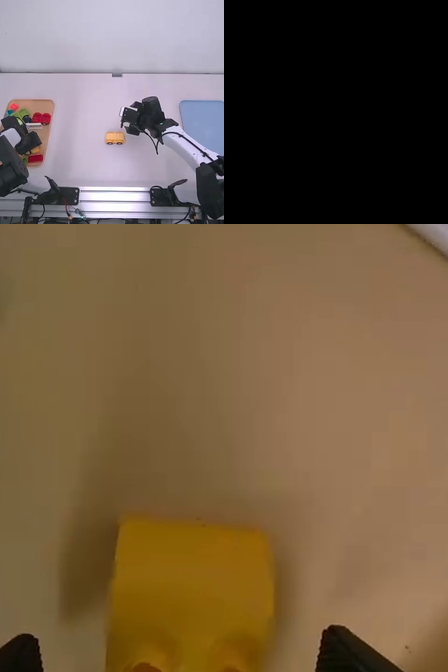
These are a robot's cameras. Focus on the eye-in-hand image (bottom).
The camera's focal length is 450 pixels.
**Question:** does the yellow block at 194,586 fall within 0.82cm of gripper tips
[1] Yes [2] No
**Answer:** [2]

